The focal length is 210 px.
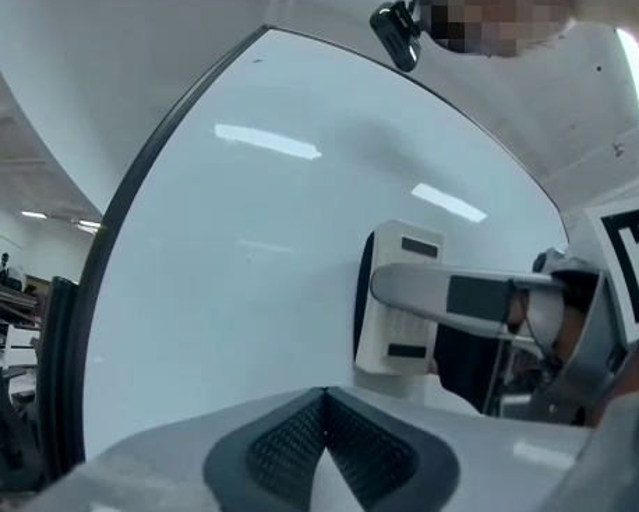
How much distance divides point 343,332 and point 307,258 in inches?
3.17

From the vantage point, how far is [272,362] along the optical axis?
167 mm

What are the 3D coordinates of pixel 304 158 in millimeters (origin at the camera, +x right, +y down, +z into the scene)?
(-16, -114, 236)

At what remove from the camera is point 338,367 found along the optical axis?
186 mm

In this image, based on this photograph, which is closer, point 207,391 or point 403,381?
point 207,391

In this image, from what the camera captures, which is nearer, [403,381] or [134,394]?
[134,394]

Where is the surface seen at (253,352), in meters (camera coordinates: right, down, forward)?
(-0.057, 0.082, 0.163)

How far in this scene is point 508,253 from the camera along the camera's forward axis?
35.0cm

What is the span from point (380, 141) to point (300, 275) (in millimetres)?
240

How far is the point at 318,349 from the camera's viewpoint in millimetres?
183

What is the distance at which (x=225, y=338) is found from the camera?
15.9cm

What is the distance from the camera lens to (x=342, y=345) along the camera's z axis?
19.2 centimetres

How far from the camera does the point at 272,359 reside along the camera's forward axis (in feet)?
0.549

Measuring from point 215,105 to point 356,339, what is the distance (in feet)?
1.050

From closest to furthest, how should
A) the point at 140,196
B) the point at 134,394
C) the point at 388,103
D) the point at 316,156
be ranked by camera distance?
the point at 134,394, the point at 140,196, the point at 316,156, the point at 388,103

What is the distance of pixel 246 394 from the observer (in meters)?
0.152

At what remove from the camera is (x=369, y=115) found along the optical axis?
308 millimetres

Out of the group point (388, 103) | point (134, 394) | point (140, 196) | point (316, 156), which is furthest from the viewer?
point (388, 103)

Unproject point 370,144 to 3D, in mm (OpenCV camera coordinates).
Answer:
(73, -161, 285)

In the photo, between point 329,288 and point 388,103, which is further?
point 388,103

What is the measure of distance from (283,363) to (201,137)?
25.1 centimetres

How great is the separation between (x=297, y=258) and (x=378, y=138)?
0.758 feet

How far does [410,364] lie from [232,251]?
19.6cm
